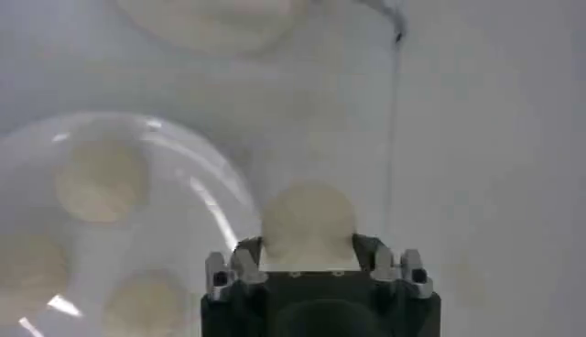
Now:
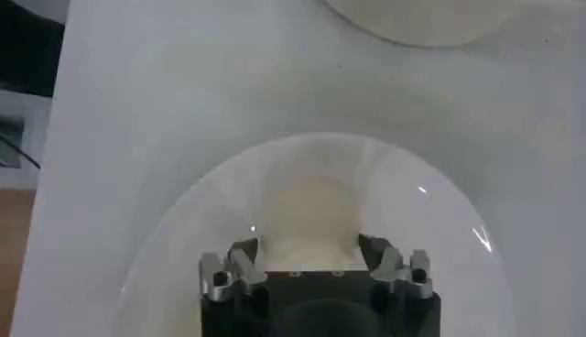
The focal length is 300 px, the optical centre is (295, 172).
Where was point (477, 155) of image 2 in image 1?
[251, 134]
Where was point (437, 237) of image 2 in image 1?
[208, 190]
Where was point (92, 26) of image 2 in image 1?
out of view
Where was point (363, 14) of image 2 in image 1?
[157, 25]
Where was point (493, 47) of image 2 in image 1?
[270, 57]
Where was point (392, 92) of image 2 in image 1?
[183, 84]
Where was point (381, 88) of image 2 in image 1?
[174, 81]
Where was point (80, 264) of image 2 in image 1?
out of view
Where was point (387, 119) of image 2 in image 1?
[178, 104]
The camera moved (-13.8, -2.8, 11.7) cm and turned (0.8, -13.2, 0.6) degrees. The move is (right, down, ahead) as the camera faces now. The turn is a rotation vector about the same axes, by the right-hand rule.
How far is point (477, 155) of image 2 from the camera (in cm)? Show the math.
Match in image 1: (251, 134)
Lens distortion: small
Corrected for the turn = (251, 134) rotated by (-0.8, 13.2, -0.6) degrees = (320, 139)
Parallax in x = 320 − 477 = -157 px
Pixels from centre = 320 − 295 = 25 px
Depth = (focal length × move right − pixels from centre × move ahead) ÷ parallax = (300 × (-13.8) − 25 × 11.7) ÷ (-157) = (-4140 − 292.5) ÷ (-157) = -4432.5 ÷ (-157) = 28.2 cm
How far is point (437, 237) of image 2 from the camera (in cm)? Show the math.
Match in image 1: (208, 190)
Lens distortion: small
Corrected for the turn = (208, 190) rotated by (-0.8, 13.2, -0.6) degrees = (280, 194)
Parallax in x = 280 − 437 = -157 px
Pixels from centre = 280 − 295 = -15 px
Depth = (focal length × move right − pixels from centre × move ahead) ÷ parallax = (300 × (-13.8) − (-15) × 11.7) ÷ (-157) = (-4140 − (-175.5)) ÷ (-157) = -3964.5 ÷ (-157) = 25.3 cm
